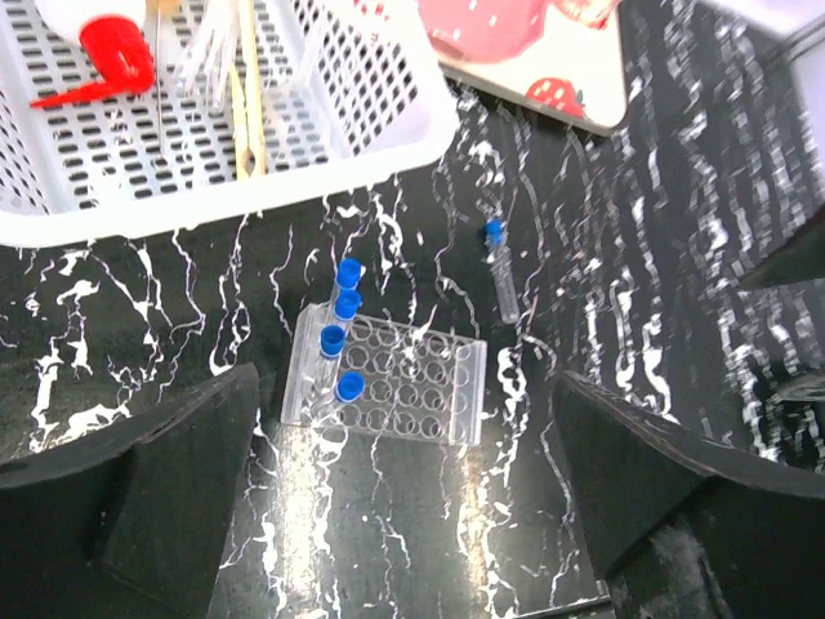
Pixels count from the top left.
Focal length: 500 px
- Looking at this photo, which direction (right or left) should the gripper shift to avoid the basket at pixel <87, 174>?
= right
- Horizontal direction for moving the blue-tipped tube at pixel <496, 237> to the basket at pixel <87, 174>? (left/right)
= left
